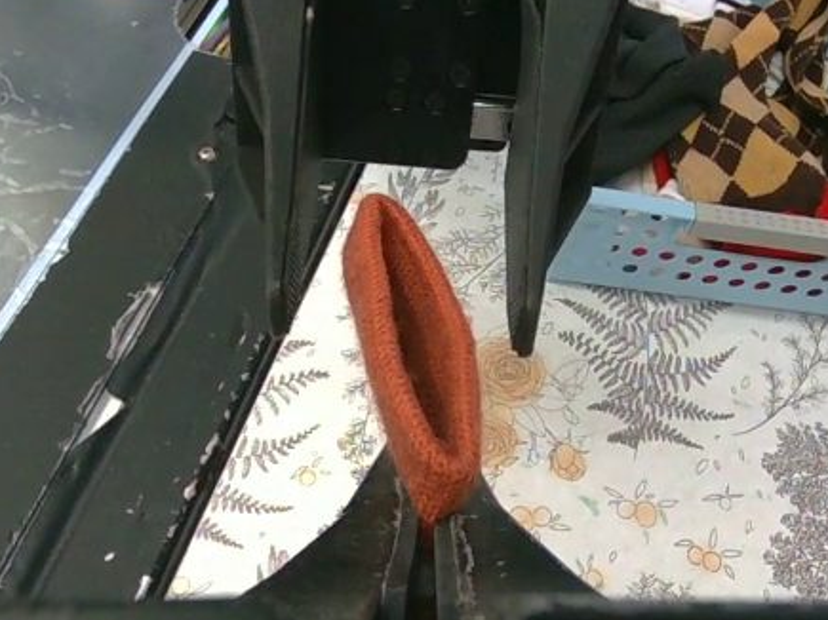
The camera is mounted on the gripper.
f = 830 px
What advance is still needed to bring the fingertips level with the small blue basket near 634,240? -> About 23.0cm, forward only.
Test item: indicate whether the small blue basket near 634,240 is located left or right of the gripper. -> For the small blue basket near 634,240, it's right.
